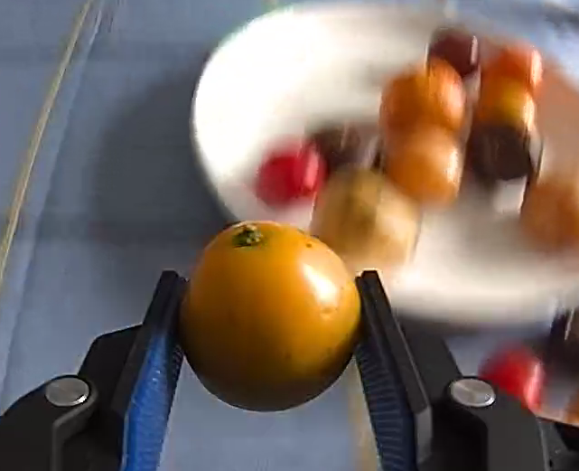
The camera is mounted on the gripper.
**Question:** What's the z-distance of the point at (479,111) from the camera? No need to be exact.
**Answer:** Roughly 12 in.

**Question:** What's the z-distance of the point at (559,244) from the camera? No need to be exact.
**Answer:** Roughly 10 in.

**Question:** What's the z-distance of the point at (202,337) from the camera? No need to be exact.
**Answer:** Roughly 4 in.

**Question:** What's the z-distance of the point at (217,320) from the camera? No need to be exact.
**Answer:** Roughly 4 in.

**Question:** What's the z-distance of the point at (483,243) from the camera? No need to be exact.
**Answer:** Roughly 10 in.

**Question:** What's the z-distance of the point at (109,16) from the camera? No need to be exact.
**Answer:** Roughly 16 in.

